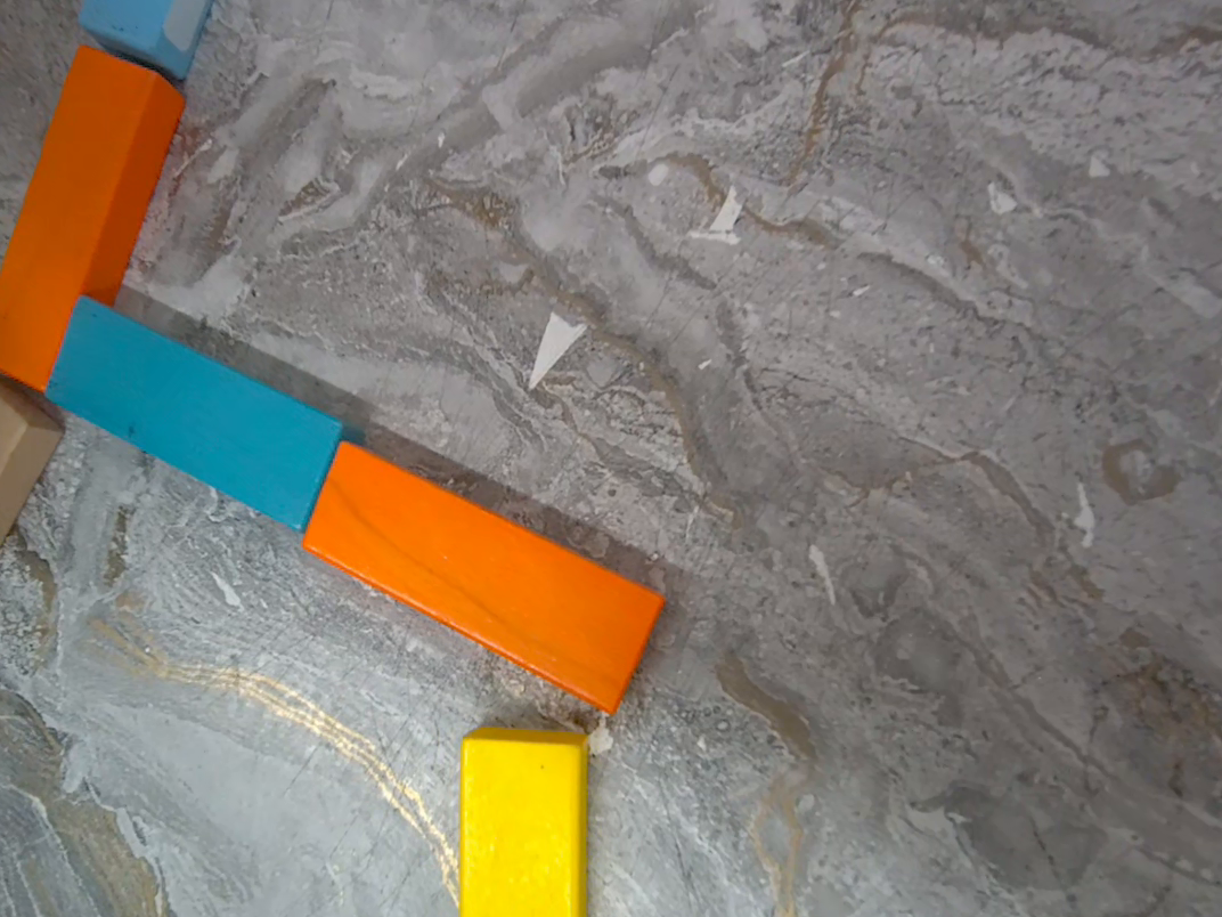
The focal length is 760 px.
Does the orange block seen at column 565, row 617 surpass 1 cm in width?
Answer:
yes
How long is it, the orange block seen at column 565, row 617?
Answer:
About 9 cm.
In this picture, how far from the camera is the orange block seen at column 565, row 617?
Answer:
About 18 cm.
